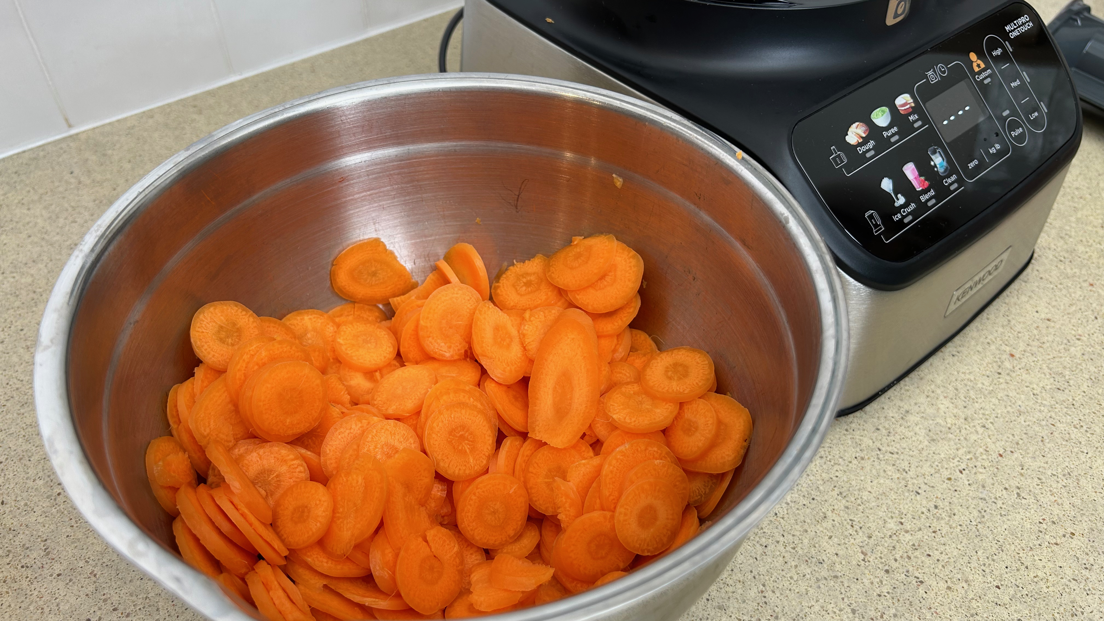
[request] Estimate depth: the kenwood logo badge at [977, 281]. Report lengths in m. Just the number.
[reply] 0.448
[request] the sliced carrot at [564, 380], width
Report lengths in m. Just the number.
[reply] 0.027
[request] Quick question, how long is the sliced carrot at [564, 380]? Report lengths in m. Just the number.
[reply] 0.053
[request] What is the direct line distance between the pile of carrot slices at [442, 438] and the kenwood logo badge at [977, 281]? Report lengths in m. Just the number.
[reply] 0.254
